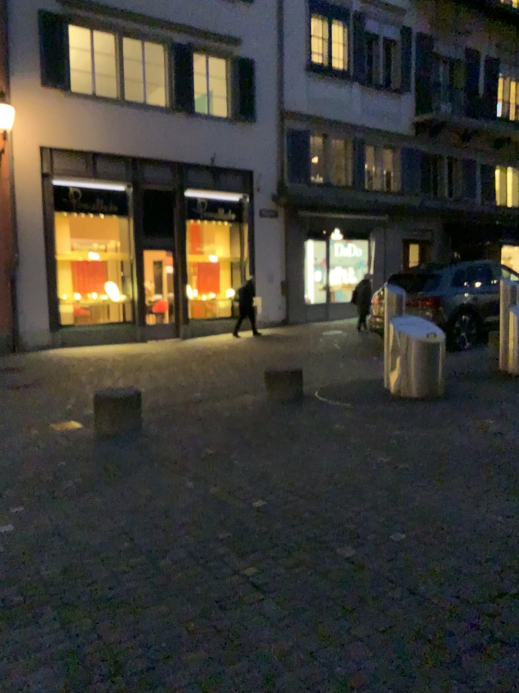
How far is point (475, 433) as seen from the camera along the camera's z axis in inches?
195

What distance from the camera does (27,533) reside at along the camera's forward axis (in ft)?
11.0

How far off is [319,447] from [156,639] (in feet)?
9.08

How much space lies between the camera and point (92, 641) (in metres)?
2.26

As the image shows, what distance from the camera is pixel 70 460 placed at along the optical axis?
15.7ft

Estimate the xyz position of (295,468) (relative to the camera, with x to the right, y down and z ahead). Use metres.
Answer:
(0.27, 0.97, 4.35)

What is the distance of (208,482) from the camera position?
4148 millimetres

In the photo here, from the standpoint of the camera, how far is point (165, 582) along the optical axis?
8.88 ft

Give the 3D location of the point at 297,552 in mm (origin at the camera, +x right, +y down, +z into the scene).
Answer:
(199, 1091, 2965)

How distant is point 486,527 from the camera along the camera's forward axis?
3094mm

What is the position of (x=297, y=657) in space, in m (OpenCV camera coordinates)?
(0.14, 1.16, 2.11)

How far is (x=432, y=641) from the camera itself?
7.15ft

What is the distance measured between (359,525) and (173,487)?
4.67 feet

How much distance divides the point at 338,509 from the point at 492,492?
3.18 feet

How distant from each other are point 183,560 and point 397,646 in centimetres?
118

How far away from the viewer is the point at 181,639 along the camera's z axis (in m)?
2.25
